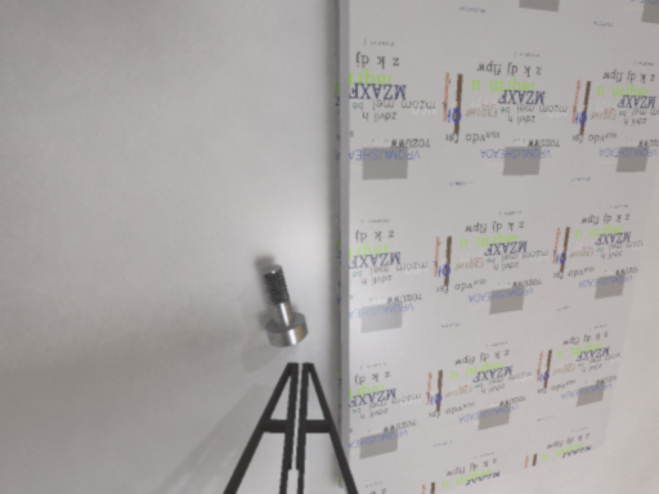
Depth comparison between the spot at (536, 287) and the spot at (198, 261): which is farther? the spot at (536, 287)
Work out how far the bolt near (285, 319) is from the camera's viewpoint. ~13.0 centimetres
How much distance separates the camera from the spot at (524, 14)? ~12.4 centimetres
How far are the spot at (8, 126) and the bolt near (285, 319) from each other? ~10.2 centimetres
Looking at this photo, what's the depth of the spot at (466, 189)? ~13.3 centimetres
